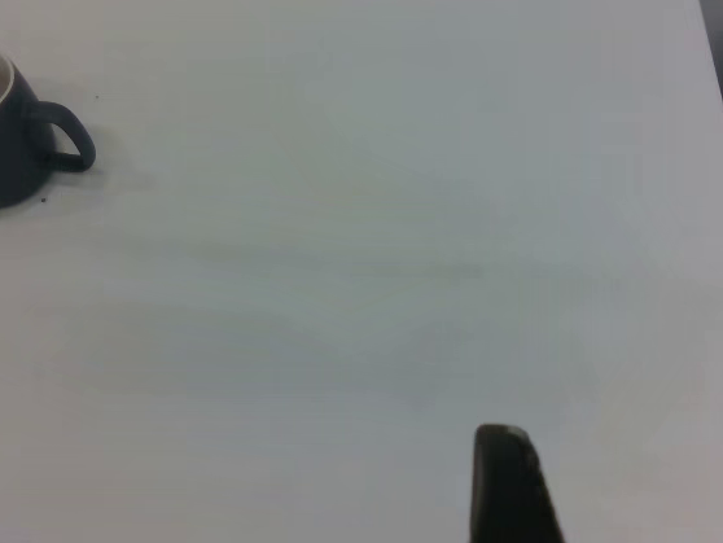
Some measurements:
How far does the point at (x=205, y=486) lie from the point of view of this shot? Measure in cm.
About 47.4 cm.
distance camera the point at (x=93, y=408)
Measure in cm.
About 49.8 cm.
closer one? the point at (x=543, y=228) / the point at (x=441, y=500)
The point at (x=441, y=500).
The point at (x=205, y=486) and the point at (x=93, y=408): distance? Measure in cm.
About 9.0 cm.
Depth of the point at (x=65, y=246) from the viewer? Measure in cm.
About 56.1 cm.
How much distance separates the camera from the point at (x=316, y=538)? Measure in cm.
About 46.0 cm.
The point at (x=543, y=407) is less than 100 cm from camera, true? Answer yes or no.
Yes.
